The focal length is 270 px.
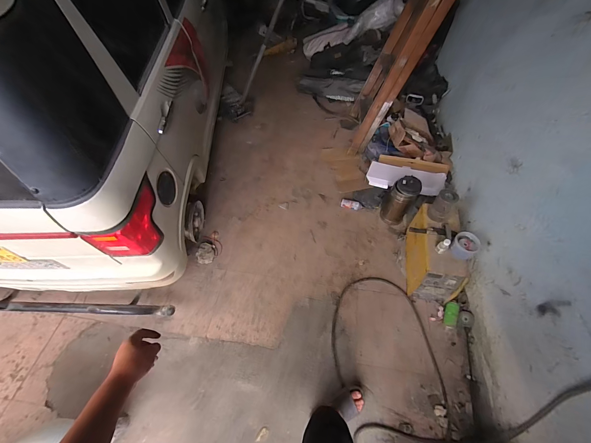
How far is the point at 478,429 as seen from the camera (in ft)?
4.004

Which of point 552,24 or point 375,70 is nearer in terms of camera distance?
point 552,24

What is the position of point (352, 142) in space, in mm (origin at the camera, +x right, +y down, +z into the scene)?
(462, -650, 2237)

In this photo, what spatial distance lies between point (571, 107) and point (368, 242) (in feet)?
3.650

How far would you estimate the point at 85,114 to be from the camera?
2.636ft

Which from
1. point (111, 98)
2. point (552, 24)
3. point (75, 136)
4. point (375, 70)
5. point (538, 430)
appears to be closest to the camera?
point (75, 136)

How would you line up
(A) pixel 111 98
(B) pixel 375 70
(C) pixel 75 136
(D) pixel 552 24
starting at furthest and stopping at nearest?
(B) pixel 375 70, (D) pixel 552 24, (A) pixel 111 98, (C) pixel 75 136

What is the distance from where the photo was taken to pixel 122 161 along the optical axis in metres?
0.912

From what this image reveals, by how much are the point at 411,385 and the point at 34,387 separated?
5.929 ft

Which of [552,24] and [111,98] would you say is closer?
[111,98]

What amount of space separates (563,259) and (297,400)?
1248 millimetres

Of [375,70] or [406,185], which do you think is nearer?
[406,185]

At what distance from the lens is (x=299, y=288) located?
1.625m

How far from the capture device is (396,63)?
5.880 ft

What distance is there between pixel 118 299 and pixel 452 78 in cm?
297.0

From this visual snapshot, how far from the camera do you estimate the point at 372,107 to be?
6.587ft

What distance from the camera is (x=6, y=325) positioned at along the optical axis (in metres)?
1.456

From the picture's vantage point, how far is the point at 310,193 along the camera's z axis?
6.804ft

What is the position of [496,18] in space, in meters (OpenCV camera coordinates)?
(1.325, -1.342, 1.804)

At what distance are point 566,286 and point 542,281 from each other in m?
0.100

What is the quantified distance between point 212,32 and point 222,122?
67.9 cm

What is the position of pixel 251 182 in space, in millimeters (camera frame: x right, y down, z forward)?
(-314, -279, 1963)

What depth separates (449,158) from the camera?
6.753ft
